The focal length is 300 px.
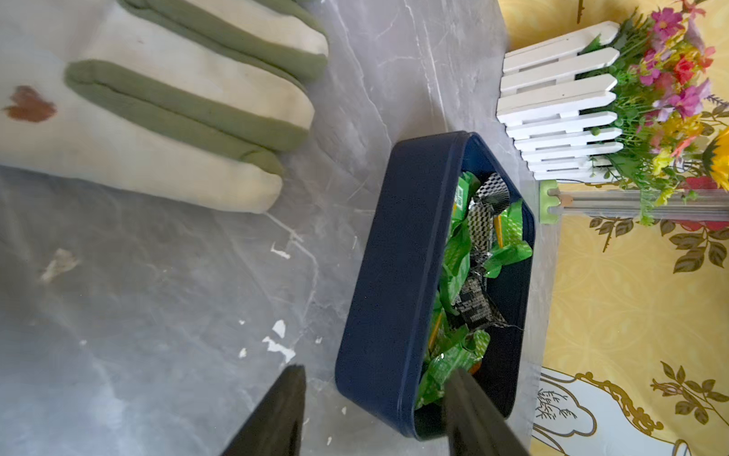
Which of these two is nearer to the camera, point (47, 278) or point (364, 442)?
point (47, 278)

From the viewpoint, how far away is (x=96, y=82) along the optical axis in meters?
0.104

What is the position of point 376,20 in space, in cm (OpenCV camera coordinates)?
(0.9, -14.3, 21.5)

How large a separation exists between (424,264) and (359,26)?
15.7 cm

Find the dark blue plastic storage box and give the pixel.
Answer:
[398,239]

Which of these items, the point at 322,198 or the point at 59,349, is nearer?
the point at 59,349

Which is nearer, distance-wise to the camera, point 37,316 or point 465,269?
point 37,316

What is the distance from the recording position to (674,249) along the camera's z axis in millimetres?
590

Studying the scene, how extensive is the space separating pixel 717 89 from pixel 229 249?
64.7 cm

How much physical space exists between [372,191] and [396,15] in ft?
0.438

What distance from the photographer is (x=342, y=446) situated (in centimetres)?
21.4

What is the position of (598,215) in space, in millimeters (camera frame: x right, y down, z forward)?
(537, -29, 684)

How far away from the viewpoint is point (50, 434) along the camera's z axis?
0.363 feet

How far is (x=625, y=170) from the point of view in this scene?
38.1cm

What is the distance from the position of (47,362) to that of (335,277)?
5.11 inches

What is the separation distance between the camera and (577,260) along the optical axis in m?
0.679

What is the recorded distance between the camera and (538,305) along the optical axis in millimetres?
557

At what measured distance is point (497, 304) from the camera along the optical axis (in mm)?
326
